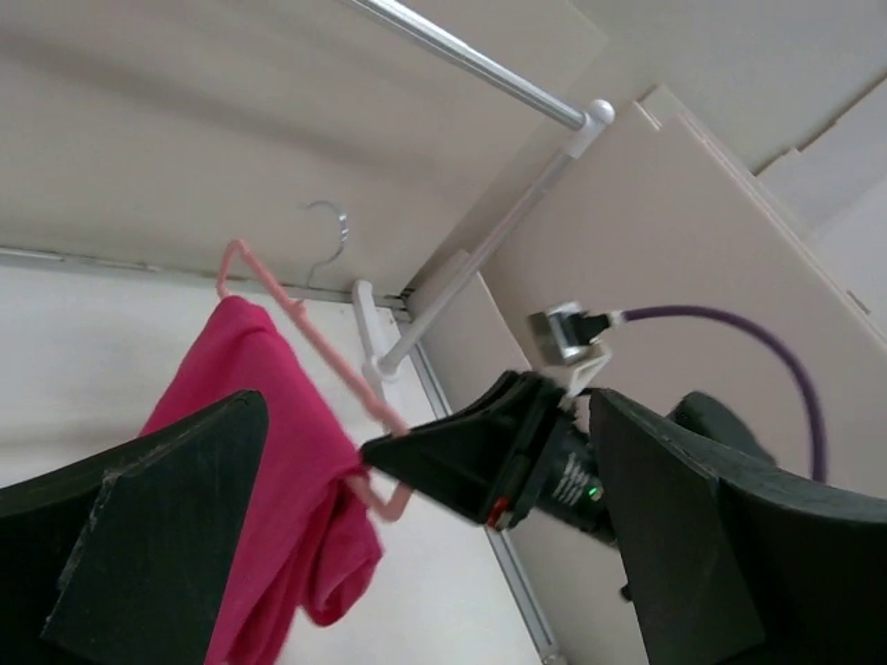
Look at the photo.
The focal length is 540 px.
The straight-line distance between the gripper tips and the silver bar at (488, 72) is 40 cm.
